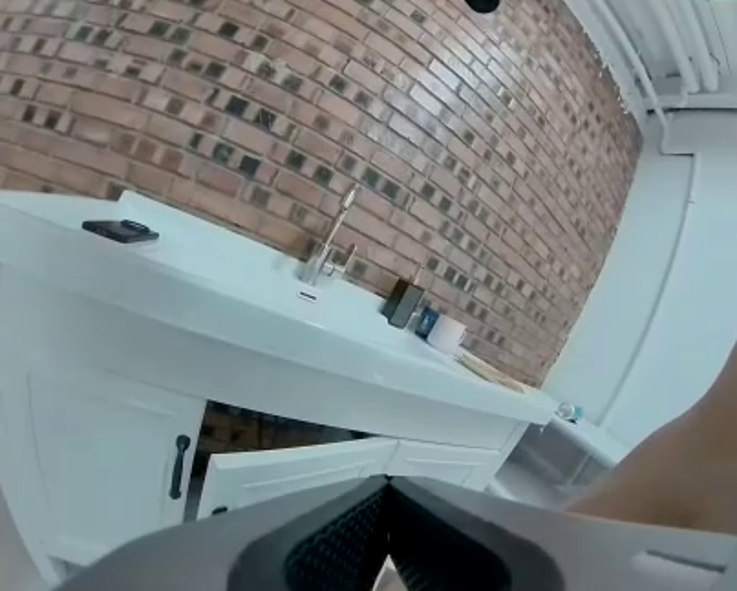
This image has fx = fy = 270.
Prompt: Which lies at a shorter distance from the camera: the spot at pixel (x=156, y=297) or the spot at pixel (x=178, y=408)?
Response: The spot at pixel (x=156, y=297).

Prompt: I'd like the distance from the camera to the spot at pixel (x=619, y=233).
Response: Roughly 1.214 metres.

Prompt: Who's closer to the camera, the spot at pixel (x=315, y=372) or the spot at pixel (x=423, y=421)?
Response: The spot at pixel (x=315, y=372).

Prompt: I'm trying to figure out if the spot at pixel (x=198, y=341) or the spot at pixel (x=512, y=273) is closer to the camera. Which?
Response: The spot at pixel (x=198, y=341).

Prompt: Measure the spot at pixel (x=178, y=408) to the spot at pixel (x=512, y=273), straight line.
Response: Roughly 1.117 metres.

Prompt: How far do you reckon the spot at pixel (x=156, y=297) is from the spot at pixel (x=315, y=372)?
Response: Roughly 0.187 metres.

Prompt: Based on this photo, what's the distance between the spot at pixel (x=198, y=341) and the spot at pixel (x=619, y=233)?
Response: Roughly 1.874 metres.

